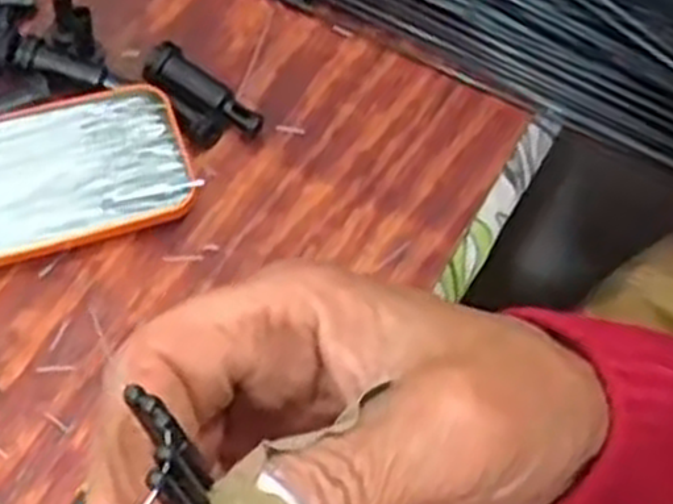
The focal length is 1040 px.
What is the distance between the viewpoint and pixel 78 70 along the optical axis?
0.522 metres

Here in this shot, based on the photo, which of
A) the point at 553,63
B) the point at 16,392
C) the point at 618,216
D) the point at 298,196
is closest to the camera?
the point at 16,392

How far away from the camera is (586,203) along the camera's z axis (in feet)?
3.646

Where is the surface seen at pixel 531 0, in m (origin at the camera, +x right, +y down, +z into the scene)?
(0.108, -0.141, 0.583)

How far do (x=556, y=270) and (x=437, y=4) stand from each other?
65.3cm

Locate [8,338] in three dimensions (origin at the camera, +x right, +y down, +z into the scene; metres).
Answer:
(-0.150, 0.040, 0.467)

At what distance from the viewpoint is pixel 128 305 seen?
483 mm

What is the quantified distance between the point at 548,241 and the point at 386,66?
0.631 m

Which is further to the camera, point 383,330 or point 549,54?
point 549,54

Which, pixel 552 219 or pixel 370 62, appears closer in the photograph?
pixel 370 62

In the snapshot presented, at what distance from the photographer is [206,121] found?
0.522 m

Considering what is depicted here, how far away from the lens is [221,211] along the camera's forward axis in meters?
0.507

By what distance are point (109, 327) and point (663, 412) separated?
27.5 cm

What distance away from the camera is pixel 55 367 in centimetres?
46.1

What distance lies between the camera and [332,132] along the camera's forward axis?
53.7 cm

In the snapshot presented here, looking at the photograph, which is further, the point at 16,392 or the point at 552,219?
the point at 552,219

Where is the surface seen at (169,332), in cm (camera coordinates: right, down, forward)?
(-3.5, 1.7, 21.8)

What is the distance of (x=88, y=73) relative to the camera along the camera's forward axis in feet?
1.717

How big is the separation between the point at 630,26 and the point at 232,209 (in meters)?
0.245

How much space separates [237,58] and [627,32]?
0.213 metres

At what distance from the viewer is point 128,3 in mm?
575

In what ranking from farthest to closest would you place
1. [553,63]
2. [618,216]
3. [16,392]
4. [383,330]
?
[618,216]
[553,63]
[16,392]
[383,330]

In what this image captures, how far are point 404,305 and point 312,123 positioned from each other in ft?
1.014
